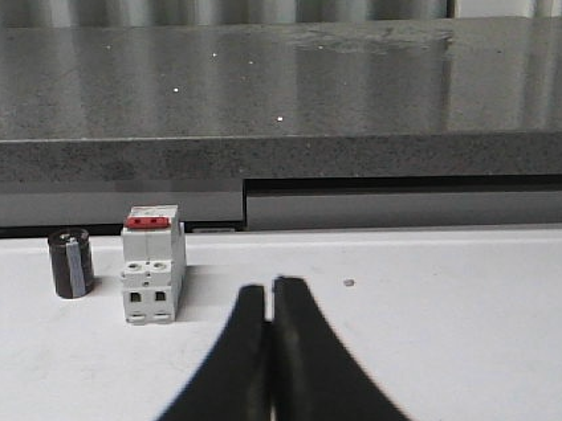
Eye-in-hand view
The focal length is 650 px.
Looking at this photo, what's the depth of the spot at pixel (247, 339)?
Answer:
0.093 m
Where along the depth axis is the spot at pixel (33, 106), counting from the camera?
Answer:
0.637 m
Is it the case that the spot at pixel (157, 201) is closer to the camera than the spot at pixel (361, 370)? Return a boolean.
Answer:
false
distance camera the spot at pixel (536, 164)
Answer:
0.553 m
